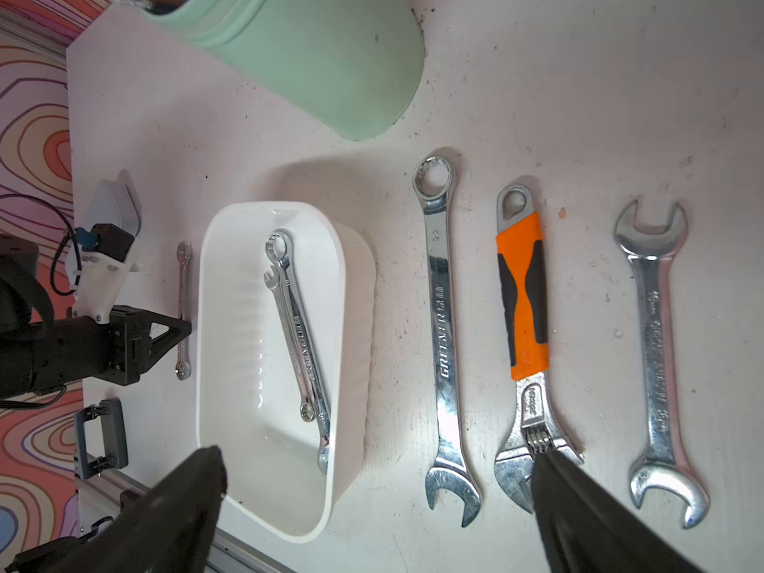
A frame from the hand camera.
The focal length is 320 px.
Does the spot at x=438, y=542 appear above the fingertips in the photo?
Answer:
No
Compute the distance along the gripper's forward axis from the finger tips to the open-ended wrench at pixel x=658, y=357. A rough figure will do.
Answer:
~9cm
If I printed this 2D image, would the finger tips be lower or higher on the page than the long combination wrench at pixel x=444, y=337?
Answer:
Lower
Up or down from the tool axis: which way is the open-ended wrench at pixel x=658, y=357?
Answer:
Down
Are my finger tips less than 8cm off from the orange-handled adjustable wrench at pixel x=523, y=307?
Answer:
No
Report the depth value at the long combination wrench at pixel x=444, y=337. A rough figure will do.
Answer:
~25cm
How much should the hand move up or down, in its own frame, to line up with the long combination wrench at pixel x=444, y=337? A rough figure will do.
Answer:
6cm down
